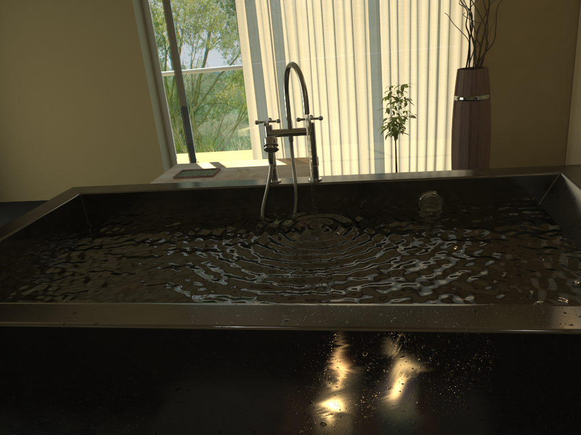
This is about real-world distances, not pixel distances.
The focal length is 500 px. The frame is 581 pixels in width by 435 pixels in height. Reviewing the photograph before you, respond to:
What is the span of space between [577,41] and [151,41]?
3.28 meters

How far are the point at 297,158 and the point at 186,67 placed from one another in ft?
4.44

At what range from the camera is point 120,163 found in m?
4.51

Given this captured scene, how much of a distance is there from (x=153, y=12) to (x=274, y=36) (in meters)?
1.09

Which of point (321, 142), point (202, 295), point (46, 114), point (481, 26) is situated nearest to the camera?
point (202, 295)

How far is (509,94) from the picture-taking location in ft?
12.4

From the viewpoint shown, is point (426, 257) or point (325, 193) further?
point (325, 193)

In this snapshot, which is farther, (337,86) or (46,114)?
(46,114)

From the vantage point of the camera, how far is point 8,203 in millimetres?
4814

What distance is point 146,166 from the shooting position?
4.47 meters

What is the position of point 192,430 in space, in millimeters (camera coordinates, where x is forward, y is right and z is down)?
(1164, -228, 512)

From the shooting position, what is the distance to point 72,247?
1.86m

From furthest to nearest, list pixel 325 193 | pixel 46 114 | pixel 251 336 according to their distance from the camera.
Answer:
pixel 46 114, pixel 325 193, pixel 251 336

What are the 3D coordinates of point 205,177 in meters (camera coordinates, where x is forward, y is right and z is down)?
(3.48, -0.59, -0.23)

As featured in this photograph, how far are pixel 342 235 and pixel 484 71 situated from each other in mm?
1882

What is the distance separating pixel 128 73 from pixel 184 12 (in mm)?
691

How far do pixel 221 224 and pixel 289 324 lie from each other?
0.94 metres

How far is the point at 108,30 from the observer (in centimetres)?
410

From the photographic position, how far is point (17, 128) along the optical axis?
4.55 m

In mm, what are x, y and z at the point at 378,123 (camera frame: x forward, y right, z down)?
(3976, 693, -686)

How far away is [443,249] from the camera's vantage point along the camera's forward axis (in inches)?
60.9

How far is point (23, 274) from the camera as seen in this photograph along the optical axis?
1.67 metres

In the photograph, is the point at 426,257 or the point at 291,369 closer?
the point at 291,369
